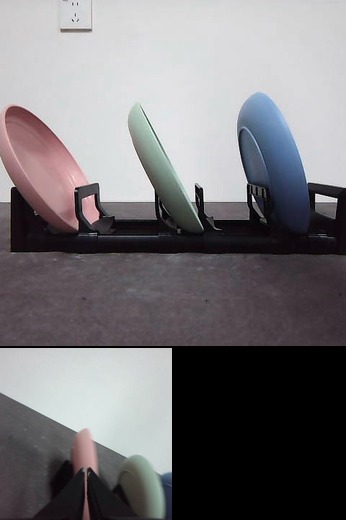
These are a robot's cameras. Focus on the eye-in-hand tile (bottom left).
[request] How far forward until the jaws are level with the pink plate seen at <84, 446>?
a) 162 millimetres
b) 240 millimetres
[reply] a)
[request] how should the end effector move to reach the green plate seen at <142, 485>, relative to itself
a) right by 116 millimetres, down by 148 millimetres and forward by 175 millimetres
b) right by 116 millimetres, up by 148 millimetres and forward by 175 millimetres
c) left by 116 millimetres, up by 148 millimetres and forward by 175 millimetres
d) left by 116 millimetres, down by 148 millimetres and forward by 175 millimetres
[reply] a)
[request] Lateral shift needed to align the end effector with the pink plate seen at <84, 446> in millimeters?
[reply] left by 4 millimetres
